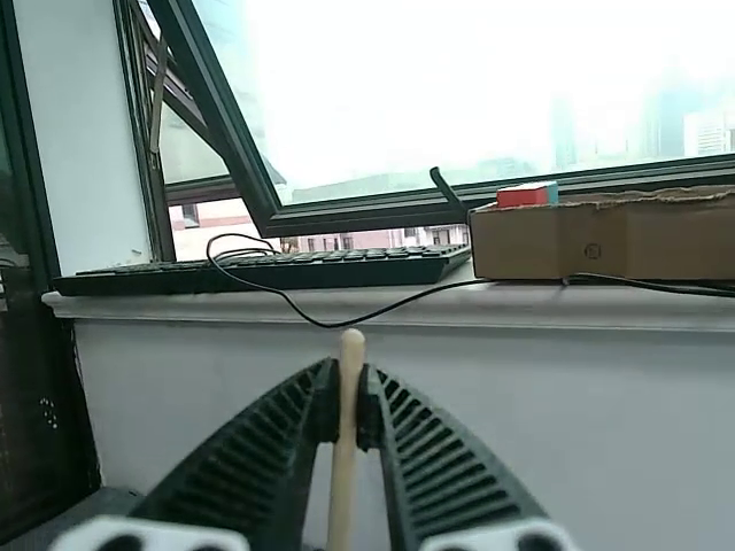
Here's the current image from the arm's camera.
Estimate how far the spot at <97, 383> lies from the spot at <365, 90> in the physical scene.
50.7 cm
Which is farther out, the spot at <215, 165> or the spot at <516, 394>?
The spot at <215, 165>
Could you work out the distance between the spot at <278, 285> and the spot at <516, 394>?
21.3 cm
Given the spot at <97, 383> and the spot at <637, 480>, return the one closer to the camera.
The spot at <637, 480>
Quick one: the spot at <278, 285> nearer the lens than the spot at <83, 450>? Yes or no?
Yes
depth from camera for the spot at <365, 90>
70.6 cm
